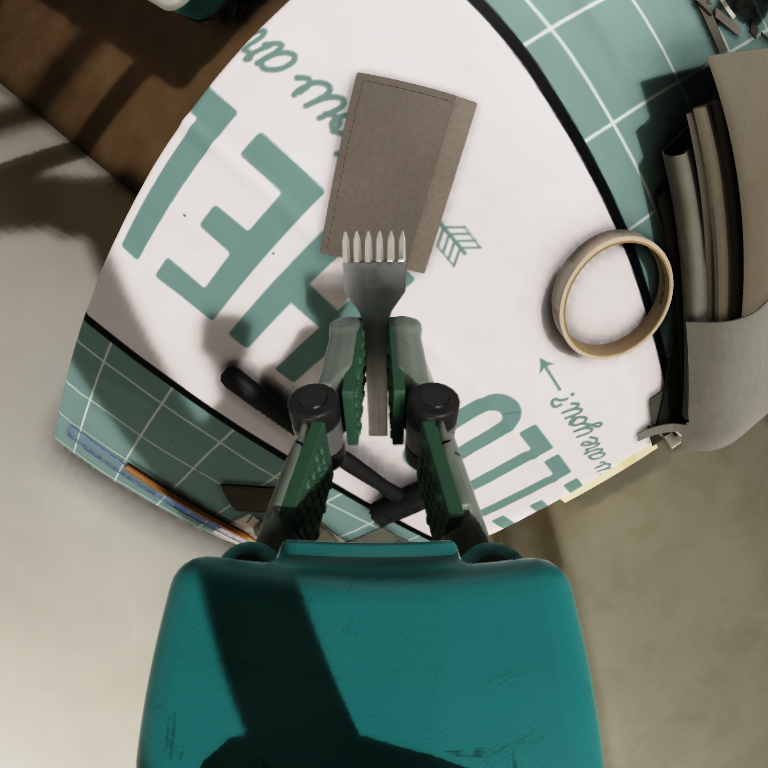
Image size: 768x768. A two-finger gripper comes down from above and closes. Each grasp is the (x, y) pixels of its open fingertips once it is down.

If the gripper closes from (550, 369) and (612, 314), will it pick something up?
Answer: Yes

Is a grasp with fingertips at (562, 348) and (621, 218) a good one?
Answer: Yes

